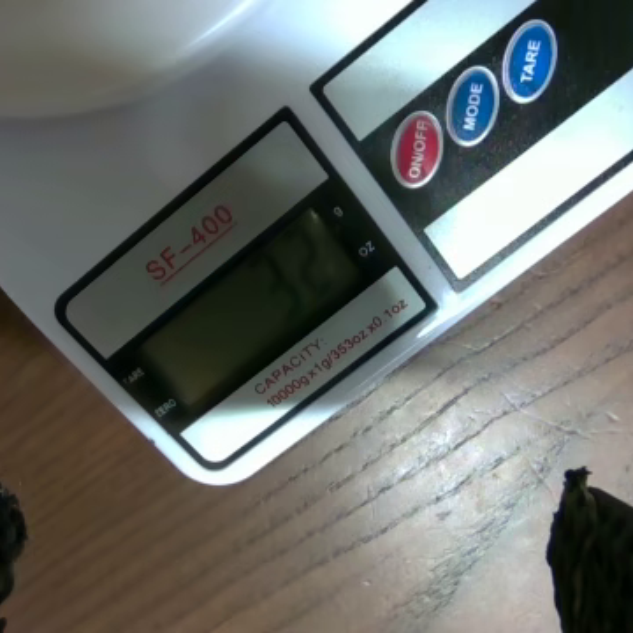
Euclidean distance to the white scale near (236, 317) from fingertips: 5 centimeters
